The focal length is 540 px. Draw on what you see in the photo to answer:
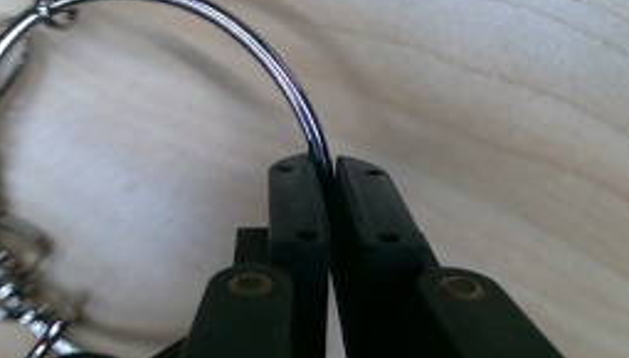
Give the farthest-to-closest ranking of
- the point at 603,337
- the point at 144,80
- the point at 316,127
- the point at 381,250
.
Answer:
1. the point at 603,337
2. the point at 144,80
3. the point at 316,127
4. the point at 381,250

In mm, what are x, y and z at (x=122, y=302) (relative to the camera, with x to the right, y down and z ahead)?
(-48, 31, 130)

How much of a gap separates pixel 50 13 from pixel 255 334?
0.088 meters

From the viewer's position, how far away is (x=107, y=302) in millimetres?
129

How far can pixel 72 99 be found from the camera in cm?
11.8

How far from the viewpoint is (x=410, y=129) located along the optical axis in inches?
4.98

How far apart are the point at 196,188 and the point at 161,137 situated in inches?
0.57

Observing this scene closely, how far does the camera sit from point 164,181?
4.89 inches

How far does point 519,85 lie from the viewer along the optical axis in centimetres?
12.7

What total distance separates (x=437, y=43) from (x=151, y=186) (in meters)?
0.073

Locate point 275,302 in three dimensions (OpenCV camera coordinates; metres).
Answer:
(-0.005, 0.016, 0.068)

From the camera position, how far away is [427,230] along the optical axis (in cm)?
13.3

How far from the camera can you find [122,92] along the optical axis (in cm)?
11.9

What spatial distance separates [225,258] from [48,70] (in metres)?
0.059

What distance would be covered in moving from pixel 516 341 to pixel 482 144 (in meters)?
0.074

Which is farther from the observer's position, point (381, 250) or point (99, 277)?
point (99, 277)

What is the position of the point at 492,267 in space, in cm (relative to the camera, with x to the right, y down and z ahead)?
(4.4, 2.2, 13.7)

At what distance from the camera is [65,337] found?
5.13 inches

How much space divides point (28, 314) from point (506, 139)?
4.84 inches

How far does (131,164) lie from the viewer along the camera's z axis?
12.3 cm

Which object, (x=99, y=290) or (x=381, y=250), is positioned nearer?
(x=381, y=250)

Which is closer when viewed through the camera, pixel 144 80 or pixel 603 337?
pixel 144 80

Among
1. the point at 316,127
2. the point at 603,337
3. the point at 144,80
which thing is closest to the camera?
the point at 316,127
